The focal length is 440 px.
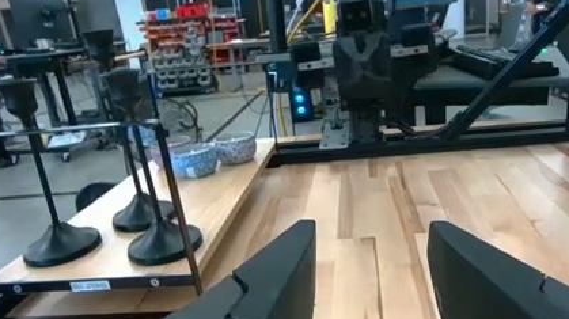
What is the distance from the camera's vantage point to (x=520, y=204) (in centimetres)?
61.9

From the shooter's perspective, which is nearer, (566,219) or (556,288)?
(556,288)

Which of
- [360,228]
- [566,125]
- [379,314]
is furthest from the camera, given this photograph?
[566,125]

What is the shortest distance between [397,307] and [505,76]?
66.8 cm

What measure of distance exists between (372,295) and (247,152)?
51.9 centimetres

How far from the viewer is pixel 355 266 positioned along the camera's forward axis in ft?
1.678

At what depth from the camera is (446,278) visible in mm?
91

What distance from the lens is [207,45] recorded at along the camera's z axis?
15.026 ft

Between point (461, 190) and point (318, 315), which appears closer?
point (318, 315)

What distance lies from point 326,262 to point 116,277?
23.6cm

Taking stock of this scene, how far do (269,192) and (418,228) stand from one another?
0.307 metres

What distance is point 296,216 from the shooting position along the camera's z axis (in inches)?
27.17

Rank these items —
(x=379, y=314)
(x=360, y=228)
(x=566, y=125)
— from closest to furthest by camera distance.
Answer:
1. (x=379, y=314)
2. (x=360, y=228)
3. (x=566, y=125)

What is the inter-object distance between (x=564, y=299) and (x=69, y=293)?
581 millimetres

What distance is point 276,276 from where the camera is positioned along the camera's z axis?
0.074 meters

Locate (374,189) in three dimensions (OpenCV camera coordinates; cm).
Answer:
(15.6, 5.2, 74.8)

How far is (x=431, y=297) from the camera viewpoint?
0.433m

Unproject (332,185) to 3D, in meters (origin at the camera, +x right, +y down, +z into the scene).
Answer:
(0.088, 0.047, 0.795)

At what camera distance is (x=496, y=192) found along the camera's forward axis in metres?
0.673

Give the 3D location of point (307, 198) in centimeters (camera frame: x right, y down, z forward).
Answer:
(4.1, 6.7, 74.7)

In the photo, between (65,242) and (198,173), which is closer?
(65,242)

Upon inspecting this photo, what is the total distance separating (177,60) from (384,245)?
4355 mm

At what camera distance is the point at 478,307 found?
74mm
